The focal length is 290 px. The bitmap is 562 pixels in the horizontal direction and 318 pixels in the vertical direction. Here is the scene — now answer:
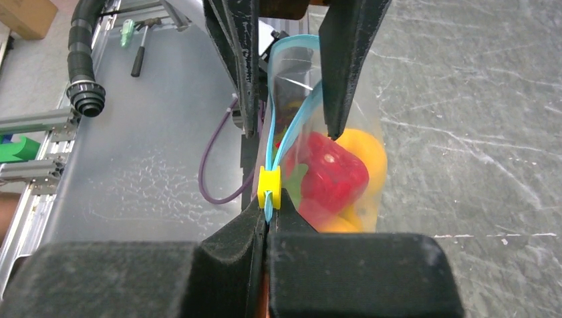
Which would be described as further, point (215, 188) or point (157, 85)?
point (157, 85)

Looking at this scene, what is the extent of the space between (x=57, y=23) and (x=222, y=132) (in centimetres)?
255.9

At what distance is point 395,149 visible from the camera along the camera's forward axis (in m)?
0.463

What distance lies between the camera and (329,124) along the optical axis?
15.7 centimetres

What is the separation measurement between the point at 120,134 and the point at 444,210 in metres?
0.605

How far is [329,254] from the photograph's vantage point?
33 mm

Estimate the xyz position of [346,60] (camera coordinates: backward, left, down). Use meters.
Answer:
(-0.138, -0.031, -0.047)

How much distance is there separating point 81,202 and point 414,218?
0.585 metres

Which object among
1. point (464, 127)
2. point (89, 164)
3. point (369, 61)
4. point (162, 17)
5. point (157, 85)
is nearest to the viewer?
point (464, 127)

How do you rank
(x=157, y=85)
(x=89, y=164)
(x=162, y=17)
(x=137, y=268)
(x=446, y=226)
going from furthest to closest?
(x=162, y=17), (x=157, y=85), (x=89, y=164), (x=446, y=226), (x=137, y=268)

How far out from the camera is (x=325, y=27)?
16.4cm

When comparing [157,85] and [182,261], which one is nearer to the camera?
[182,261]

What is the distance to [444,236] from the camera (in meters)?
0.399

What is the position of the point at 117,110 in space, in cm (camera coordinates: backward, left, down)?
(-62.2, 34.9, -10.4)

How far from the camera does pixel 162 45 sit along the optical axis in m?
0.674

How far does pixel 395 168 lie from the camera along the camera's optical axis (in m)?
0.451

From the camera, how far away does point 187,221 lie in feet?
1.593

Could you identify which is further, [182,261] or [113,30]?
[113,30]

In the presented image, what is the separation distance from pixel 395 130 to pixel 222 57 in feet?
1.260

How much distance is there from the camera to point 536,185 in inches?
15.73

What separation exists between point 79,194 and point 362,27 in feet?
2.019

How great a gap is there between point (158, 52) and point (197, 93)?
0.173 metres

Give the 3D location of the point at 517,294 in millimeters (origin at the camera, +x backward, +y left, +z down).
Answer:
(-356, -297, 170)
